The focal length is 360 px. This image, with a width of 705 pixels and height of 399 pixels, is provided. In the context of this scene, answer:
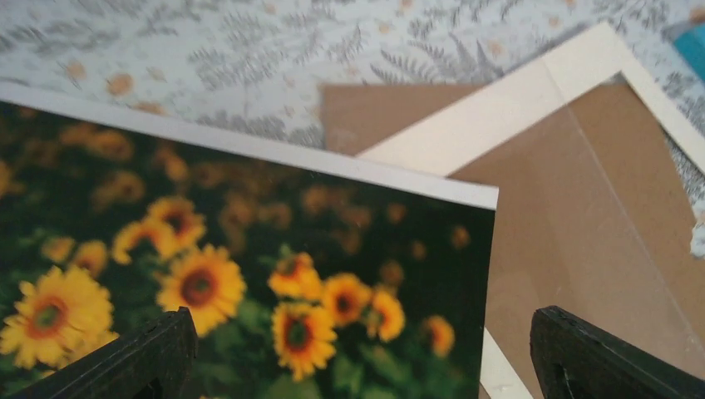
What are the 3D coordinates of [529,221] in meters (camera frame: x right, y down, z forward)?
(0.138, 0.018, 0.281)

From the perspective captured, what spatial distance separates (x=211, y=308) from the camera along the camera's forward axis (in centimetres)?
24.0

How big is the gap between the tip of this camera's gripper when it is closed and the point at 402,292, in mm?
162

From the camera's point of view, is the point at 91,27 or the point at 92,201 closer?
the point at 92,201

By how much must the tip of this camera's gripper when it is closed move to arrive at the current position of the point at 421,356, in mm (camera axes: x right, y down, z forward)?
(43, 70, 143)

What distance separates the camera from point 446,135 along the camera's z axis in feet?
0.98

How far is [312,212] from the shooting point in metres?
0.26

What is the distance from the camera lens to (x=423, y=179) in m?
0.28

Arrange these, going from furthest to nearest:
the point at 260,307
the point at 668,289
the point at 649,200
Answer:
the point at 649,200, the point at 668,289, the point at 260,307

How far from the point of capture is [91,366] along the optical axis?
0.06m

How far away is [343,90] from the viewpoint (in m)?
0.31

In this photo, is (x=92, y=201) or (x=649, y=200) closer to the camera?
(x=92, y=201)

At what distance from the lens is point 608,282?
0.27m

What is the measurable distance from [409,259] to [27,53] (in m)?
0.35

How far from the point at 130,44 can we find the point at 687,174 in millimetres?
501

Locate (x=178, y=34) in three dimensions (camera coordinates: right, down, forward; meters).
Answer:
(-0.153, -0.143, 0.311)

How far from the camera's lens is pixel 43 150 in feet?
0.87

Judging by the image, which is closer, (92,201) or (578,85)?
(92,201)

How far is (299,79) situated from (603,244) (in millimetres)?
283

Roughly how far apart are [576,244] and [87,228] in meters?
0.36

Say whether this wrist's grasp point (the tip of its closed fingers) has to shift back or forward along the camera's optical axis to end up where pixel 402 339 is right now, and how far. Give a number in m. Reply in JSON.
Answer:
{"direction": "forward", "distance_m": 0.146}

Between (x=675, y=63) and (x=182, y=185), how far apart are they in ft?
1.57

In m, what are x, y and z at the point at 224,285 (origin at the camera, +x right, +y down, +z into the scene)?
(-0.088, 0.059, 0.245)

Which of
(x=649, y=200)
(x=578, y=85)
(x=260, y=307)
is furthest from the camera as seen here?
(x=578, y=85)

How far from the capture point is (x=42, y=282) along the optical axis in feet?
0.77

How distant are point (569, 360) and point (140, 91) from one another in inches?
12.99

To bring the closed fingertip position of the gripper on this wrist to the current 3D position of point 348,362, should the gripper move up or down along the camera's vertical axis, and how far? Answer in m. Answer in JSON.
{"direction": "down", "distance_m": 0.073}
